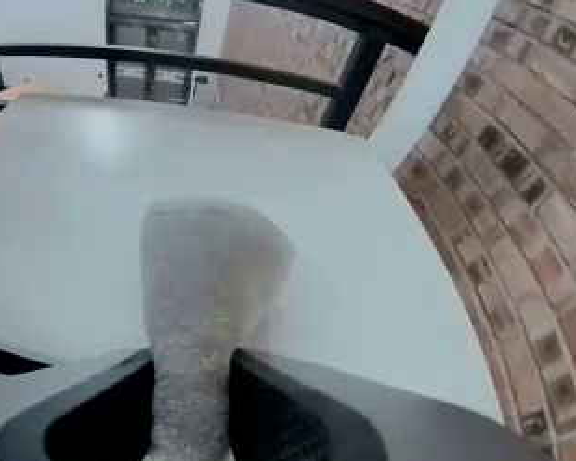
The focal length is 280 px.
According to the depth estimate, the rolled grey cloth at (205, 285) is 10.8 cm from the camera.
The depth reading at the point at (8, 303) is 13.1 cm.
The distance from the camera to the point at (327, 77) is 113.7 cm.
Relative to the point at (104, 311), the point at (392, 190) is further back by 25.1 cm.
